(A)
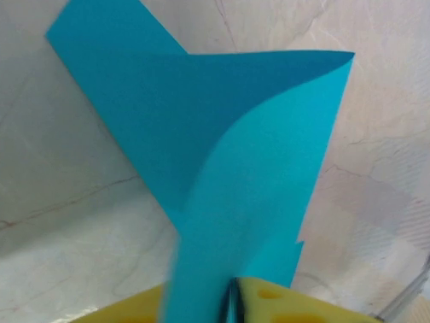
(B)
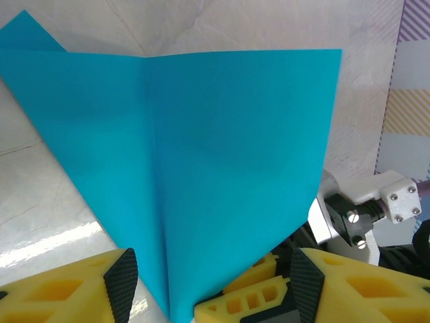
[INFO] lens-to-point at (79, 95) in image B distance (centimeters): 12
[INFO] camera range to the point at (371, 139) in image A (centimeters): 22
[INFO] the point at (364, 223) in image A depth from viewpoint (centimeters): 27
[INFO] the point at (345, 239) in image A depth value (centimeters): 26
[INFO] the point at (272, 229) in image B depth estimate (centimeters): 16
